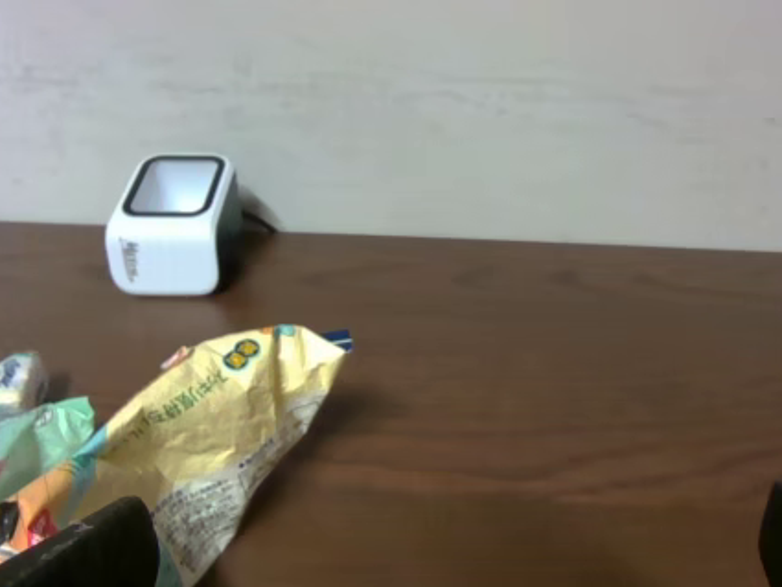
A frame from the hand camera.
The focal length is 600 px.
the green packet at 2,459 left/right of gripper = Left
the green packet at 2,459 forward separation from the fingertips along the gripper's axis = 15 cm
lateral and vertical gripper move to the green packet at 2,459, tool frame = Left: 21 cm; down: 10 cm
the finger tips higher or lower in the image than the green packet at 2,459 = Lower
